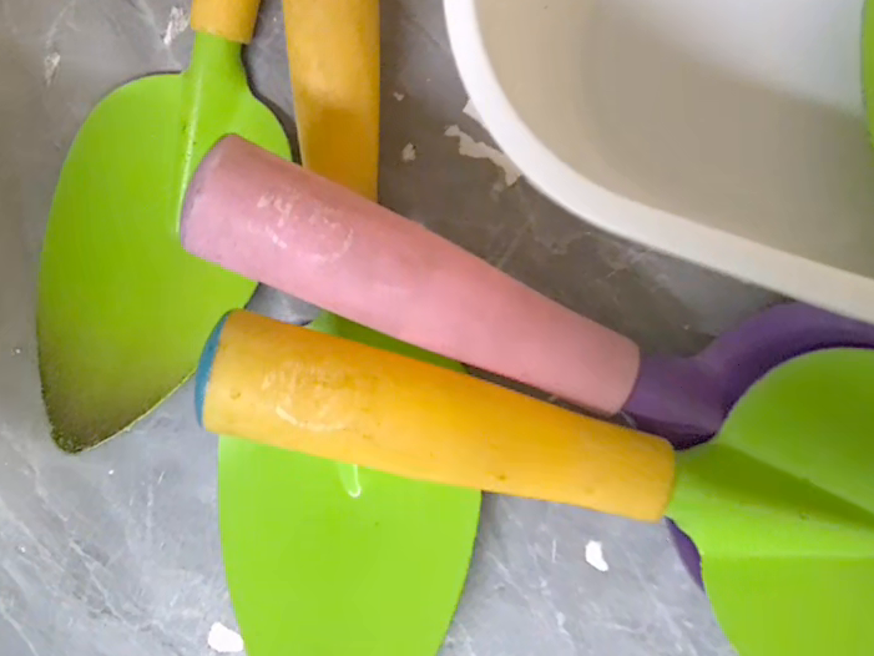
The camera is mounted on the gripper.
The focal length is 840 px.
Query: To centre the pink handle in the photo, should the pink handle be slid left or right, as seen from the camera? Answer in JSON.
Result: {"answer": "right"}
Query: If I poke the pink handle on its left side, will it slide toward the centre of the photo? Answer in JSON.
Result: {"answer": "yes"}
